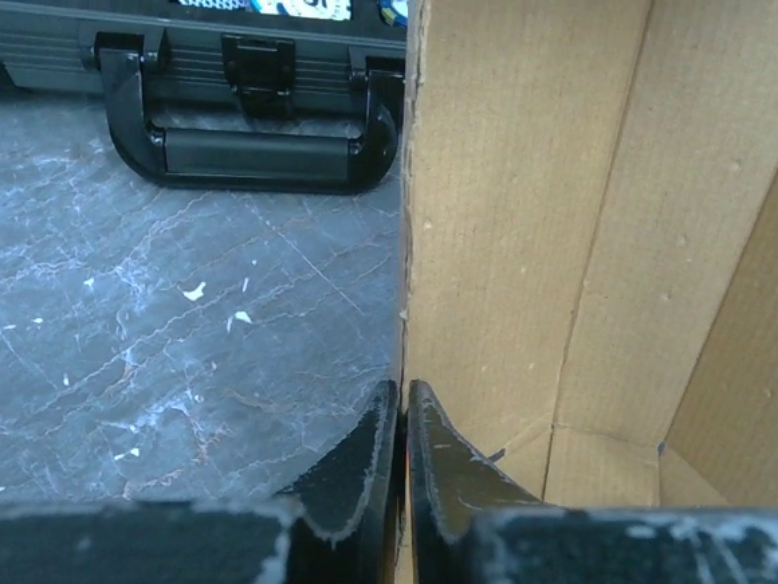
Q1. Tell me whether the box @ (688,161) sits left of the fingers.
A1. no

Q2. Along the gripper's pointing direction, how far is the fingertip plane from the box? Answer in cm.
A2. 10.0 cm

